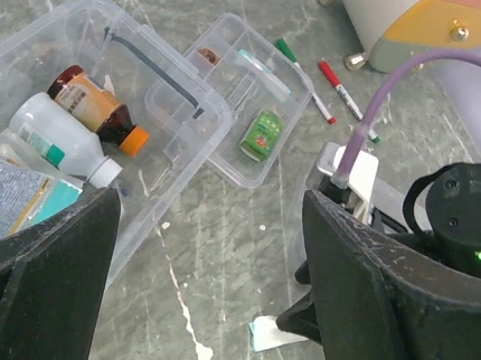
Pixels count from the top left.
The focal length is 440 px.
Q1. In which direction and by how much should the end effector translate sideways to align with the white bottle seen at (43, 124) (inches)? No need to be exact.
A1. Left 6 in.

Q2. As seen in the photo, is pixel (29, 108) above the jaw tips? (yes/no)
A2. Yes.

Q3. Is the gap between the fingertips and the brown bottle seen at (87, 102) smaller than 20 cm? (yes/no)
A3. No.

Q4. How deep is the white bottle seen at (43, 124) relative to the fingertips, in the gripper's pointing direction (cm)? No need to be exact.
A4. Approximately 17 cm.

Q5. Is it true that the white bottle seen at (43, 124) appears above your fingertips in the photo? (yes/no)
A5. Yes.

